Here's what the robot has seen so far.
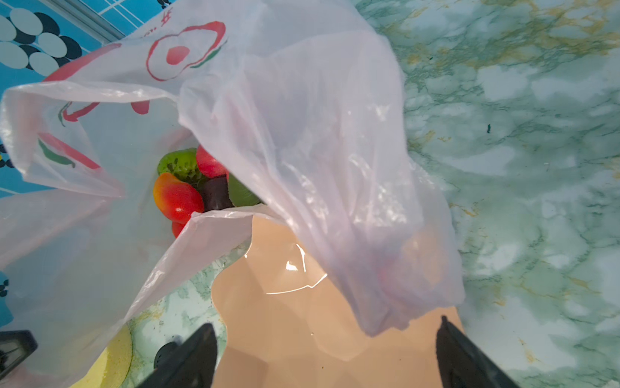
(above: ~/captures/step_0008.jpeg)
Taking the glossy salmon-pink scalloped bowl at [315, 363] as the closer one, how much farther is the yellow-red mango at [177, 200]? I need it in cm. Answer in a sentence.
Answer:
The depth of the yellow-red mango at [177, 200] exceeds that of the glossy salmon-pink scalloped bowl at [315, 363] by 5.5 cm.
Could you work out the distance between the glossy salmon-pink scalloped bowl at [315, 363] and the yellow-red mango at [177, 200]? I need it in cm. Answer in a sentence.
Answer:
Between the glossy salmon-pink scalloped bowl at [315, 363] and the yellow-red mango at [177, 200], the distance is 24.1 cm.
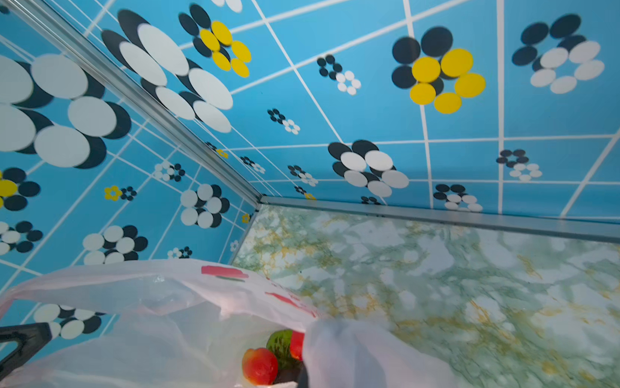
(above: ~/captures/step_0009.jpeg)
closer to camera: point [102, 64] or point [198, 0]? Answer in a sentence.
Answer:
Between point [102, 64] and point [198, 0], the one closer to the camera is point [198, 0].
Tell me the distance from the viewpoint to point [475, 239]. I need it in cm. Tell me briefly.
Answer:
Point [475, 239] lies at roughly 42.5 cm from the camera.
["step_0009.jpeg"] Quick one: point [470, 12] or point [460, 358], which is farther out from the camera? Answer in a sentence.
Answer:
Comparing how far point [460, 358] and point [470, 12] are from the camera, the farther is point [460, 358].
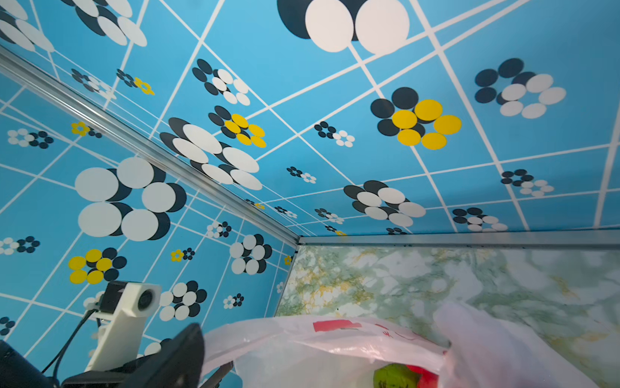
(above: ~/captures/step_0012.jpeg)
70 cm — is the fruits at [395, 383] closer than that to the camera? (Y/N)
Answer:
Y.
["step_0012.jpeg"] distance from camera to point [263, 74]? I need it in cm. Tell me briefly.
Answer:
The range from the camera to point [263, 74] is 36.7 cm.
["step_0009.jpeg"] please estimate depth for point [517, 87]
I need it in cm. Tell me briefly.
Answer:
From the lens, point [517, 87] is about 27.0 cm away.
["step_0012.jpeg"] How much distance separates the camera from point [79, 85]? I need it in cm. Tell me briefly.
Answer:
The z-distance from the camera to point [79, 85] is 58.0 cm.
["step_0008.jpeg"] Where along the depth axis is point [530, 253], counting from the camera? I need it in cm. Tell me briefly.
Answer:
Along the camera's viewing axis, point [530, 253] is 21.6 cm out.
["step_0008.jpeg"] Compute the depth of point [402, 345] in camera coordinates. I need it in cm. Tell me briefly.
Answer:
The camera's distance to point [402, 345] comes out to 22.9 cm.
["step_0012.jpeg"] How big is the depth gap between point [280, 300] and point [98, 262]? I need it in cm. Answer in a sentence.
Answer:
Subtracting the depth of point [98, 262] from that of point [280, 300] gives 17.9 cm.
